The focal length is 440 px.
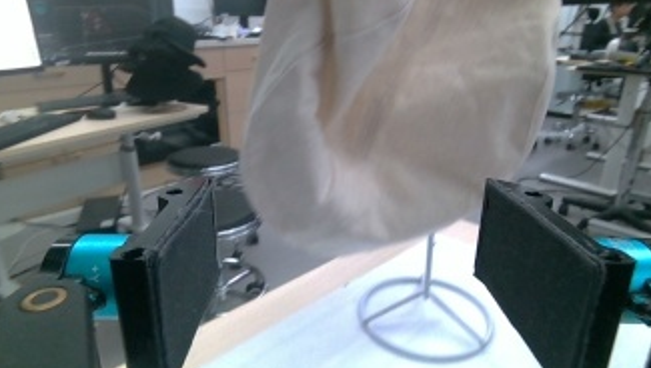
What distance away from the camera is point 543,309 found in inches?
3.24

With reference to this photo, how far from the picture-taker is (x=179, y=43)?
1.500 metres

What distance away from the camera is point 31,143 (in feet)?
3.739

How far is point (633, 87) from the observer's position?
7.101 feet

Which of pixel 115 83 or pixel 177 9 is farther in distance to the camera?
pixel 177 9

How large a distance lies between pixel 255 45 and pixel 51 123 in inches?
70.71

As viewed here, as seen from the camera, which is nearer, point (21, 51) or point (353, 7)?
point (353, 7)

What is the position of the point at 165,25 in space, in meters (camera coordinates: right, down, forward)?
(-0.562, -0.557, 1.499)

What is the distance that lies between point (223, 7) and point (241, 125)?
0.873 meters

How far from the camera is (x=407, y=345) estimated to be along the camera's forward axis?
1.373ft

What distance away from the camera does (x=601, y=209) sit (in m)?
2.279

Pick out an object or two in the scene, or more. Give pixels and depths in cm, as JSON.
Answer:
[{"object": "cap", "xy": [403, 89], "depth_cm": 28.6}]

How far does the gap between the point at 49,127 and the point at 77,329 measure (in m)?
1.457

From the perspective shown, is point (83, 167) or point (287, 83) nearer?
point (287, 83)

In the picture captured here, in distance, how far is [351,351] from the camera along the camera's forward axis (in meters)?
0.411

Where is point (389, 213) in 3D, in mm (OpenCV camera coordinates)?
(42, 19, 288)

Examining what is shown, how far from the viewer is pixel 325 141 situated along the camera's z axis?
0.273 m

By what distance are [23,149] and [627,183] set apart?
2517 mm
